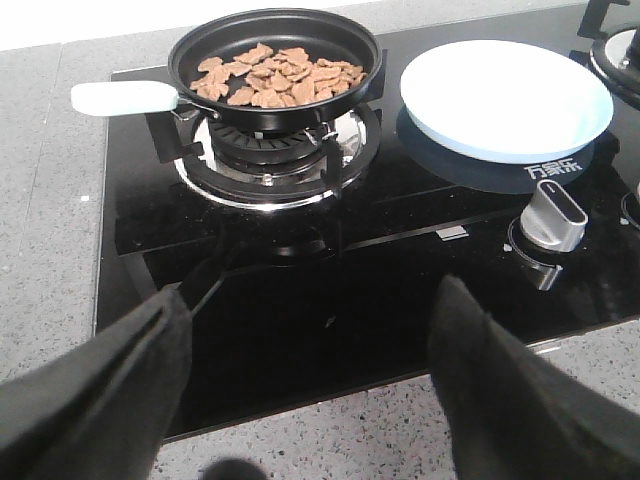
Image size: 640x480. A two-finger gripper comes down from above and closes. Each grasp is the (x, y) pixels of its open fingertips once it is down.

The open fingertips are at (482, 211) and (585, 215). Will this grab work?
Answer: Yes

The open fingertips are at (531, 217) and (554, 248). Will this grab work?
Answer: No

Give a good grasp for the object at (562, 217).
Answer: [[511, 194], [578, 276]]

